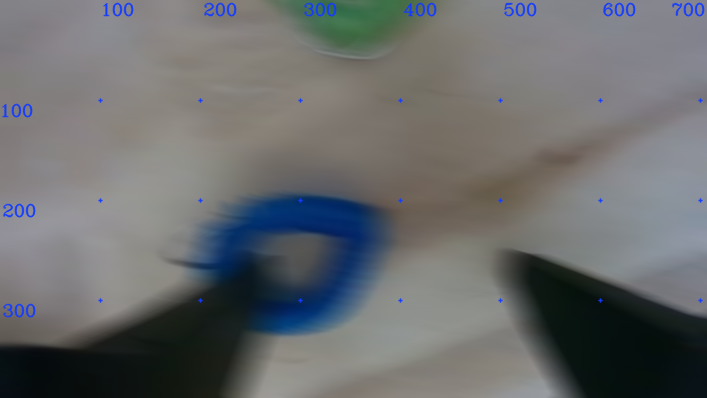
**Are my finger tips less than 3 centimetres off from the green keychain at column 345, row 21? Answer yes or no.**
no

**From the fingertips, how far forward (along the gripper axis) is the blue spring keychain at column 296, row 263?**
roughly 0.8 centimetres

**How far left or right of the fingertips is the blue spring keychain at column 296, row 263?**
left: 3.0 centimetres

